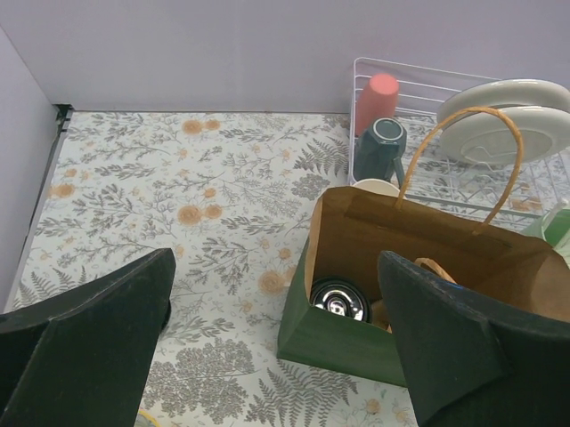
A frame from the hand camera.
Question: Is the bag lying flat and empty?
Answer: No, it's open with things inside.

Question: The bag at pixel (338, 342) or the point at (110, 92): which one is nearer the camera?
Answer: the bag at pixel (338, 342)

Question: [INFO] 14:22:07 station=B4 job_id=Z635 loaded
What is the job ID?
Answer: Z635

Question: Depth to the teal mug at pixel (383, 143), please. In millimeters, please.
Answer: approximately 538mm

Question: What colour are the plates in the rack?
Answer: The plates are white.

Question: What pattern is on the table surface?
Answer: It has a pattern of fern-like leaves and small round flowers.

